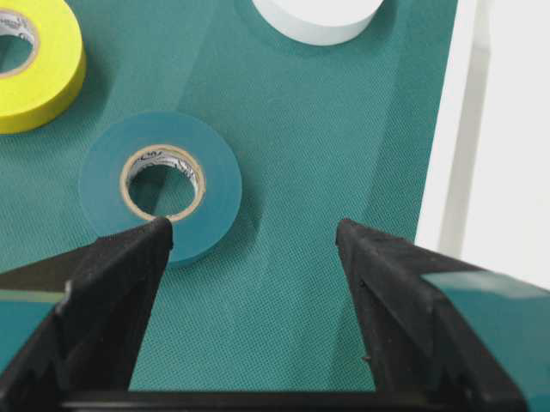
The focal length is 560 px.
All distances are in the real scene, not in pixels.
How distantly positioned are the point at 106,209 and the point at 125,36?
10.0 cm

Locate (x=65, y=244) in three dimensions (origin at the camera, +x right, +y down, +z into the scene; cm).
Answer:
(-9.2, 1.4, 25.0)

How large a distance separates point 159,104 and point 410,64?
0.471 ft

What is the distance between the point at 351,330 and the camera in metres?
0.27

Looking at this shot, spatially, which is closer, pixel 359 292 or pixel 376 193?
pixel 359 292

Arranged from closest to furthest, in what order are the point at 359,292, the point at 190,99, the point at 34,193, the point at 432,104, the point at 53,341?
the point at 53,341
the point at 359,292
the point at 34,193
the point at 190,99
the point at 432,104

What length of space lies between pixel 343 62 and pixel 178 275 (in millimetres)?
149

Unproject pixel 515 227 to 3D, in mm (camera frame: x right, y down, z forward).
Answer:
(130, 7, 297)

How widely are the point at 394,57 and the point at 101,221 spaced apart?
0.612 feet

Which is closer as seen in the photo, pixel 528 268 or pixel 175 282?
pixel 175 282

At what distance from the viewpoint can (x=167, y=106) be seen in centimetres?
28.0

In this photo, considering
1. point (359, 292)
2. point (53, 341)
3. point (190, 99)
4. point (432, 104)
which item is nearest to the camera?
point (53, 341)

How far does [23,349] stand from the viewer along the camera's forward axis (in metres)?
0.08

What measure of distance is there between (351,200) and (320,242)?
0.094 ft

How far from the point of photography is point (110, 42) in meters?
0.28

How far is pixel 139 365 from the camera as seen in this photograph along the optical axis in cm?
24.2

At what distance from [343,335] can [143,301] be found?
0.15m

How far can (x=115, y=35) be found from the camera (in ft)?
0.94

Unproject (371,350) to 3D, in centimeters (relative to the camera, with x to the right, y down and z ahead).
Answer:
(2.3, 3.1, 12.6)

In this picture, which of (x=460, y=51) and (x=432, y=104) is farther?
(x=432, y=104)

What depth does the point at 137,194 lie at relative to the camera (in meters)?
0.26

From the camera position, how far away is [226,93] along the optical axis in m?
0.29

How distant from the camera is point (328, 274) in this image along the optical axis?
0.890 ft
